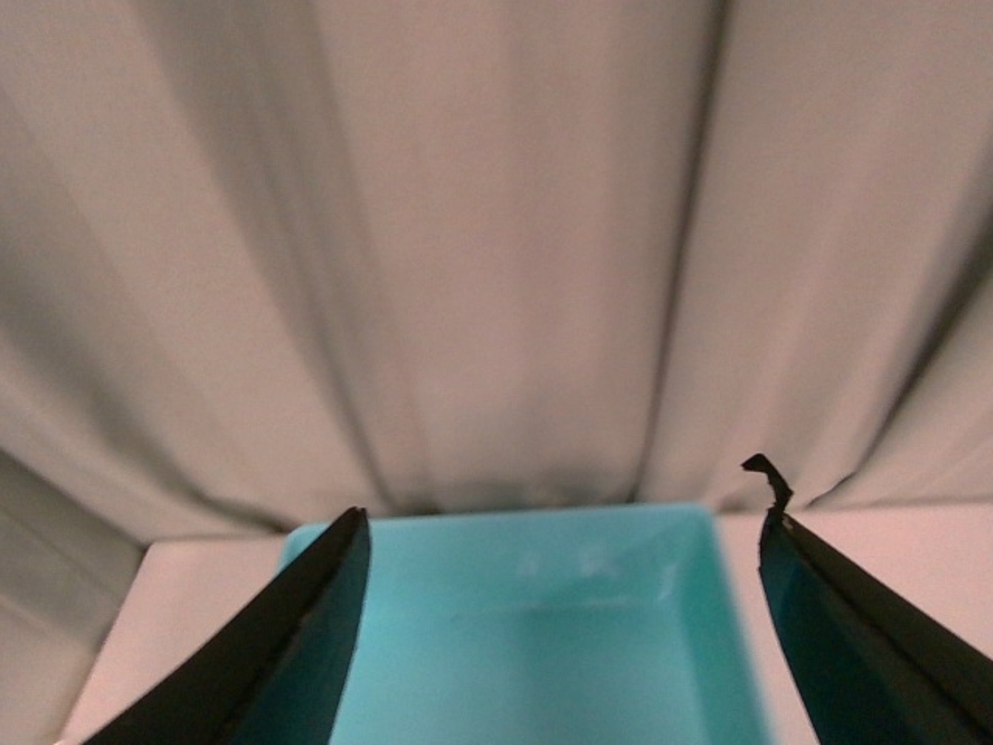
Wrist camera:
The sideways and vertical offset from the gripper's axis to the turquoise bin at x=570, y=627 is 39 millimeters right and 266 millimeters down.
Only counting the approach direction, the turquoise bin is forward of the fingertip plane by 187 millimeters.
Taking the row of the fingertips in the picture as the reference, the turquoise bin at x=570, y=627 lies below it.
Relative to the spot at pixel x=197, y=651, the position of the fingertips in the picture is higher.
